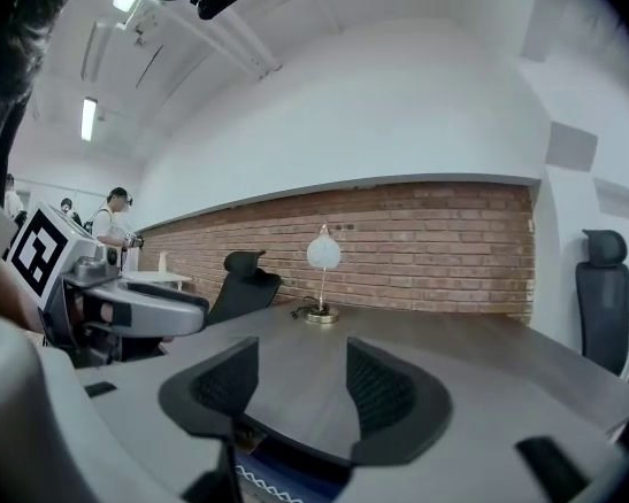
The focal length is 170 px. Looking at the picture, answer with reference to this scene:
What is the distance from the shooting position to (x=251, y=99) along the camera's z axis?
118.8cm

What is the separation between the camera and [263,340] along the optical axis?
469 millimetres

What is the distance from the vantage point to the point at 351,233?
946 mm

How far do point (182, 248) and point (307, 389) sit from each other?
2121 millimetres

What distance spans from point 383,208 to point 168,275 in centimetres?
211.7

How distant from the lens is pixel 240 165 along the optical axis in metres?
1.151

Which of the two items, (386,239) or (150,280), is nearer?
(386,239)

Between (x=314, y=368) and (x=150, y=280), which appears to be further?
(x=150, y=280)

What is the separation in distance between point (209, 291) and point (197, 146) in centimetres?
156.6

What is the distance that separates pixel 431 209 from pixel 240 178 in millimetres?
1223

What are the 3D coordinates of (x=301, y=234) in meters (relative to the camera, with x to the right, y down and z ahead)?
(-0.079, -0.105, 1.074)

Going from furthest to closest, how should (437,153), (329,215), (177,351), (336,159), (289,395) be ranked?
(329,215) > (336,159) > (437,153) > (177,351) > (289,395)

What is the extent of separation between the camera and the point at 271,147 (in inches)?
40.93

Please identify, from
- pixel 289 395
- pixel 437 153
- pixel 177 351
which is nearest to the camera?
pixel 289 395

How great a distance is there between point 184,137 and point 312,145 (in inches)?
81.25

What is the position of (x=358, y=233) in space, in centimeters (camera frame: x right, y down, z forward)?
(23.8, -9.7, 93.0)

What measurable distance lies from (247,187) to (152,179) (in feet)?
8.659

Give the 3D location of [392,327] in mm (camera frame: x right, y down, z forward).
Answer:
(295, 284, 591)

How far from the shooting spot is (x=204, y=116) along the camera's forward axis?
152.5 centimetres

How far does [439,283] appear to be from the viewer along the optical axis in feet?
2.448

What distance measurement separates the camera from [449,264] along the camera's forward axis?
28.88 inches

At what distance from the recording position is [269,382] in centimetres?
28.5

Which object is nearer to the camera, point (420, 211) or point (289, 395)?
point (289, 395)
